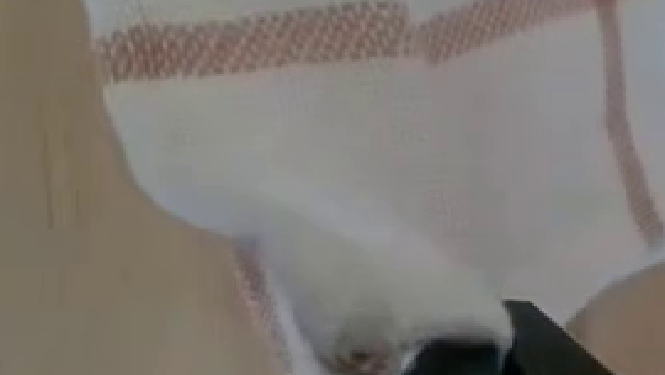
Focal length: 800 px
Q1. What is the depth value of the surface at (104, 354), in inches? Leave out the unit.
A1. 7.2

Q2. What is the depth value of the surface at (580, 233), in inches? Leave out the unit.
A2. 6.9

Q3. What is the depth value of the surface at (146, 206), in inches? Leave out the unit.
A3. 7.1

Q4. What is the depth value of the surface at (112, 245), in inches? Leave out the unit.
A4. 7.1

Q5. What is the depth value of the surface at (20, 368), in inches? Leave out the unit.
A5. 7.2

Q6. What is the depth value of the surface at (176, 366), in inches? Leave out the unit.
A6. 7.2

